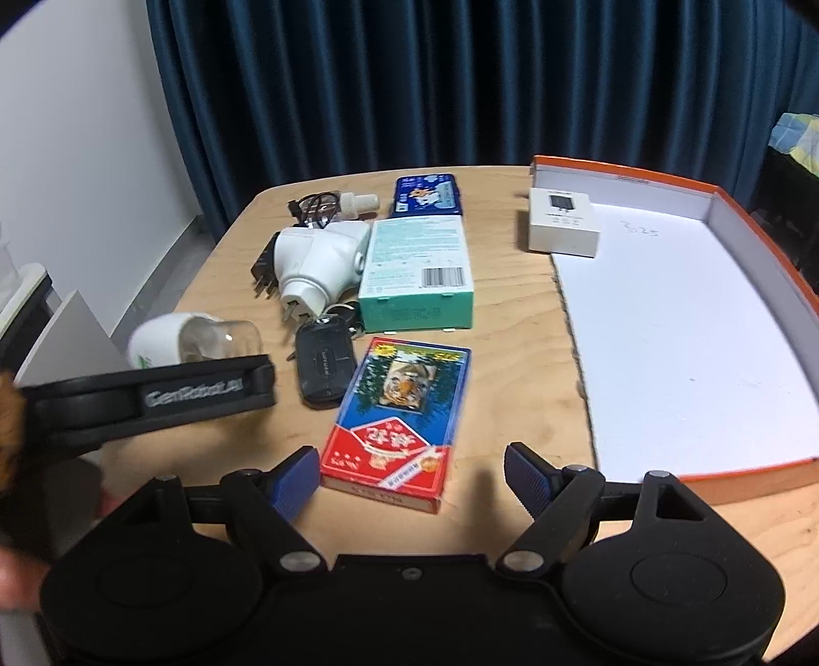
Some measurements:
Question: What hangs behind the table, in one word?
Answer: Curtains

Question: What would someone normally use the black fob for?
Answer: Locking and unlocking a car

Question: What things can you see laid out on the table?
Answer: There is a red and blue card box, a black key fob, a white plug adapter, a teal and white box, a dark blue packet, a small white box, some cables and a large shallow white tray.

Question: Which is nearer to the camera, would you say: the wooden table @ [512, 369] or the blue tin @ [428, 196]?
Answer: The wooden table.

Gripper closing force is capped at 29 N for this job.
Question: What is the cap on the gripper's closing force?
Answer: The closing force is capped at 29 N.

